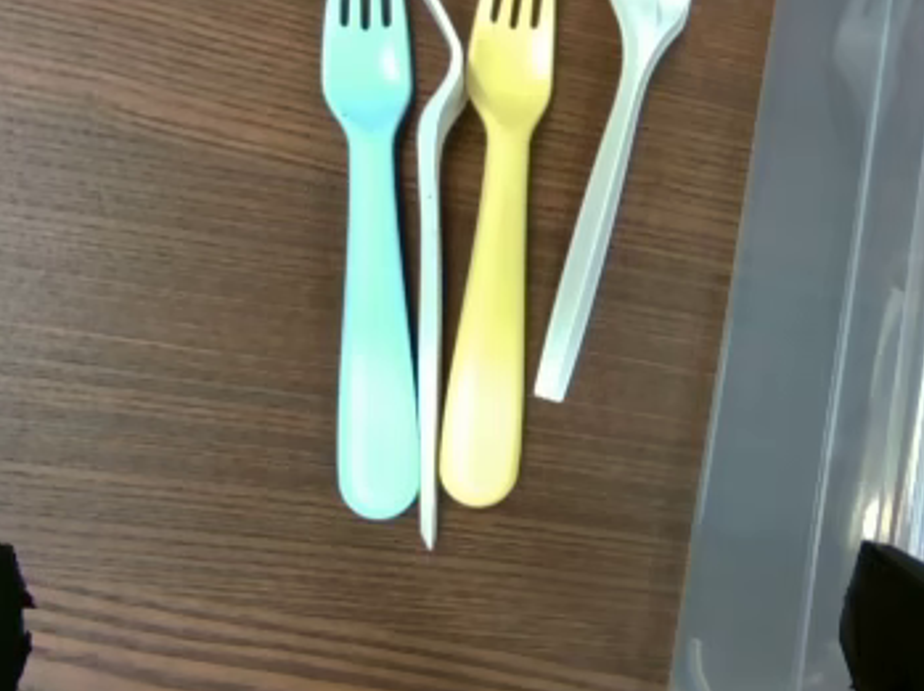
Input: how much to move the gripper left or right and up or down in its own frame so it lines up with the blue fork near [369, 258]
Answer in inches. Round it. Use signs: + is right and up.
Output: -1, -1
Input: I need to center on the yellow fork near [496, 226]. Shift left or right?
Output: right
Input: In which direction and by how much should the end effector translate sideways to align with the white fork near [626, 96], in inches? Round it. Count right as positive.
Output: 2
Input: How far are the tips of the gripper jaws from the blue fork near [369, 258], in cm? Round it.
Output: 15
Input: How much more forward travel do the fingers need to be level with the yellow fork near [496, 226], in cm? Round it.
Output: 15
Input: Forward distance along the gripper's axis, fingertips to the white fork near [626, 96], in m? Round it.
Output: 0.18
